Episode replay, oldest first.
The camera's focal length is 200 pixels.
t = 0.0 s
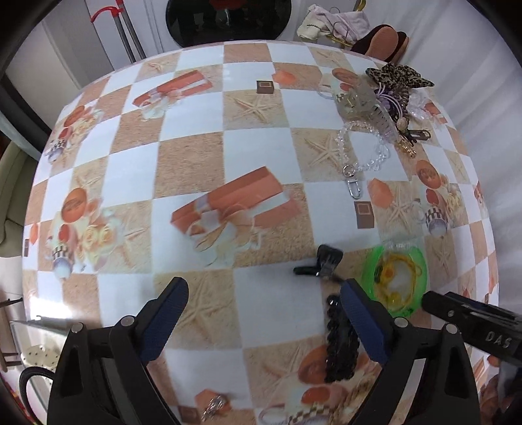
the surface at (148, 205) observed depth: 156 mm
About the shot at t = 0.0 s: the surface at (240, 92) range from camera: 193 mm
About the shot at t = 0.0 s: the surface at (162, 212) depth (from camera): 155 mm
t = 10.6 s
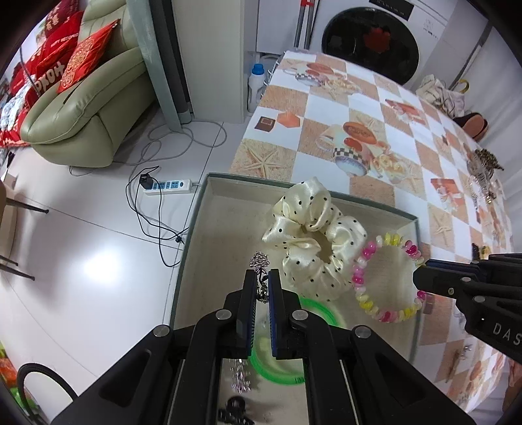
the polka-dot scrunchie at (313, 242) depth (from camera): 156 mm
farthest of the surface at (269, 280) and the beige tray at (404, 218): The beige tray at (404, 218)
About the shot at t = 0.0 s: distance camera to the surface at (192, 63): 202 mm
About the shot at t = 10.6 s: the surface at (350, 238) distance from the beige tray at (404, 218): 83 mm
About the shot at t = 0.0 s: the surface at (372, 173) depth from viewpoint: 179 mm
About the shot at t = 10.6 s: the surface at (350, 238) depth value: 143 mm
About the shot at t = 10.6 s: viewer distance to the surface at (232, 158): 873 mm
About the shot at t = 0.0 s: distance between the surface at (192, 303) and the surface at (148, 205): 91 mm
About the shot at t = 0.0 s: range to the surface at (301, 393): 124 mm
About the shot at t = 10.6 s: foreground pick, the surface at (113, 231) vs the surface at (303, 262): The surface at (303, 262)
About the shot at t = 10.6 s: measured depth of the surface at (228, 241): 174 mm
